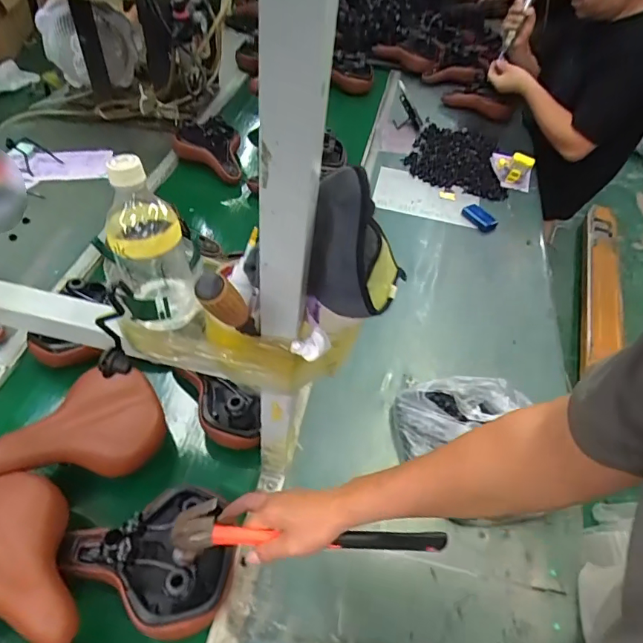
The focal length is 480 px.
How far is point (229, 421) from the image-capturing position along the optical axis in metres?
0.790

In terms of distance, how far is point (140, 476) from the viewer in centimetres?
84.4

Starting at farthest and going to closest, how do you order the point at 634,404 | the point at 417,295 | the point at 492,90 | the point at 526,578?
1. the point at 492,90
2. the point at 417,295
3. the point at 526,578
4. the point at 634,404

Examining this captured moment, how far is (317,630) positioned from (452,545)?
0.237 metres

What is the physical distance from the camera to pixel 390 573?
27.94 inches

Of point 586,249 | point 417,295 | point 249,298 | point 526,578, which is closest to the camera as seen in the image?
point 249,298

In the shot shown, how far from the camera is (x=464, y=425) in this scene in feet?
2.628

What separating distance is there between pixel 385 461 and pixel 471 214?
774 millimetres

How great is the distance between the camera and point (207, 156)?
53.82 inches

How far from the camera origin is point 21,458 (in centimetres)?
70.0

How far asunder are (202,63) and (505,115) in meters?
1.126

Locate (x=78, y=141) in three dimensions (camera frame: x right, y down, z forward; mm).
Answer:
(-821, -608, 1608)

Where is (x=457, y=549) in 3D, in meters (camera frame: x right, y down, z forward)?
(0.211, 0.352, 0.738)

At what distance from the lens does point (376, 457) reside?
2.763ft

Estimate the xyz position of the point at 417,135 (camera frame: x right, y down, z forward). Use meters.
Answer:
(0.334, -0.646, 1.655)

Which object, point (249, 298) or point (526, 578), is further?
point (526, 578)

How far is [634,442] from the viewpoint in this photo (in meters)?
0.340

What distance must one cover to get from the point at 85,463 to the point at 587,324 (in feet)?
6.168

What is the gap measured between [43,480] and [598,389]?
71.0cm

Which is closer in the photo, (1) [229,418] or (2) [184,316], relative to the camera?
(2) [184,316]

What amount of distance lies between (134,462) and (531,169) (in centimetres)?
129.0

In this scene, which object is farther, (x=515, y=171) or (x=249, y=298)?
(x=515, y=171)

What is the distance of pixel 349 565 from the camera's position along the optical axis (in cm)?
71.0
